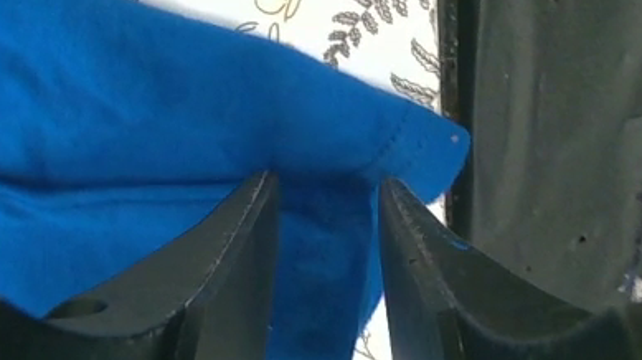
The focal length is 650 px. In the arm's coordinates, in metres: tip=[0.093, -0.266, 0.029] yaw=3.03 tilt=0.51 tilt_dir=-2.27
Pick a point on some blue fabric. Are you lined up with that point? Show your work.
Blue fabric: pixel (23, 123)
Spot straight below the gripper: (320, 179)
Gap right in the picture ≈ -0.062 m
Gap up in the picture ≈ 0.021 m
Picture right, in the arm's axes = (cos(yaw), sin(yaw)) = (cos(3.03), sin(3.03)) = (-0.994, 0.111)
Picture up, in the arm's axes = (-sin(yaw), cos(yaw)) = (-0.111, -0.994)
Move = gap right × picture right + gap up × picture up = -0.062 × (-0.994, 0.111) + 0.021 × (-0.111, -0.994) = (0.059, -0.028) m
Target = tip + move = (0.093, -0.266) + (0.059, -0.028) = (0.152, -0.294) m
Distance to move = √(0.059² + (-0.028)²) = 0.065 m
Lined up (within 0.02 m)? 0.065 ≥ 0.02, so no
